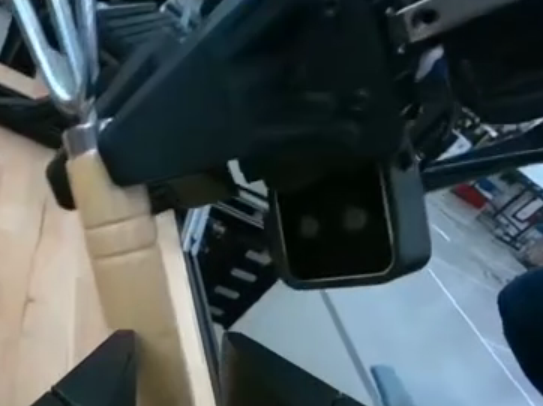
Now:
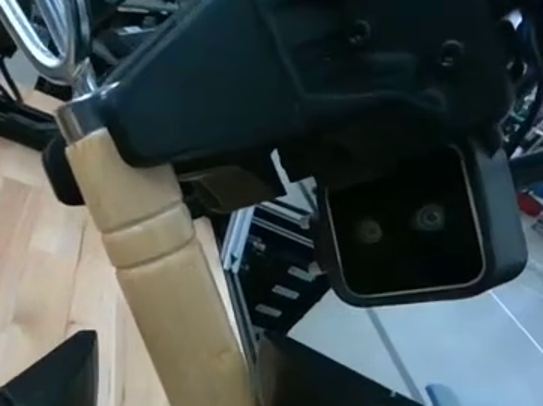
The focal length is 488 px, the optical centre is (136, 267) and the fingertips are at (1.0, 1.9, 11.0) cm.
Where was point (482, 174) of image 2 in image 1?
[394, 185]
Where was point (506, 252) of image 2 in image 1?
[411, 248]
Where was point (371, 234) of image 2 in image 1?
[309, 229]
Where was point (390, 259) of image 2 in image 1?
[325, 251]
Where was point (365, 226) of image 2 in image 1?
[305, 223]
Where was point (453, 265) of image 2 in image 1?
[372, 258]
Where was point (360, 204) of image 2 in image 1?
[302, 205]
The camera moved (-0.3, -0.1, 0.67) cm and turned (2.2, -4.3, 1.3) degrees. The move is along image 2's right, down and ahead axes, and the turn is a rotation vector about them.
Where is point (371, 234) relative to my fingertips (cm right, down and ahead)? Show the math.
Match in image 1: (309, 229)
Lens distortion: small
Corrected for the turn = (309, 229) rotated by (-2.2, 4.3, -1.3) degrees = (350, 243)
Shift in x = 350 - 371 = -21 px
Pixels from centre = 350 - 136 = 214 px
Depth = (focal length * move right - pixels from centre * move ahead) / shift = (488 * (-0.3) - 214 * 0.67) / (-21) = (-146.4 - 143.38) / (-21) = -289.78 / (-21) = 13.8 cm
Right of the camera = (x - centre x) * depth / focal length = (371 - 136) * 13.8 / 488 = 6.6 cm
Down from the camera = (y - centre y) * depth / focal length = (234 - 267) * 13.8 / 488 = -0.9 cm
From the fingertips = (right, down, depth) - fingertips = (6.6, -0.9, 13.8) - (1.0, 1.9, 11.0) = (5.6, -2.8, 2.8) cm
Is that point where the fingertips would close? no
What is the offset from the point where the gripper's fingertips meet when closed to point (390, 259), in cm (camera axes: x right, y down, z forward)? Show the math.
Match in image 1: (325, 251)
Lens distortion: small
Corrected for the turn = (325, 251) rotated by (-2.2, 4.3, -1.3) degrees = (368, 265)
Shift in x = 368 - 390 = -22 px
Pixels from centre = 368 - 136 = 232 px
Depth = (focal length * move right - pixels from centre * move ahead) / shift = (488 * (-0.3) - 232 * 0.67) / (-22) = (-146.4 - 155.44) / (-22) = -301.84 / (-22) = 13.7 cm
Right of the camera = (x - centre x) * depth / focal length = (390 - 136) * 13.7 / 488 = 7.1 cm
Down from the camera = (y - centre y) * depth / focal length = (259 - 267) * 13.7 / 488 = -0.2 cm
From the fingertips = (right, down, depth) - fingertips = (7.1, -0.2, 13.7) - (1.0, 1.9, 11.0) = (6.1, -2.1, 2.7) cm
Is that point where the fingertips would close? no
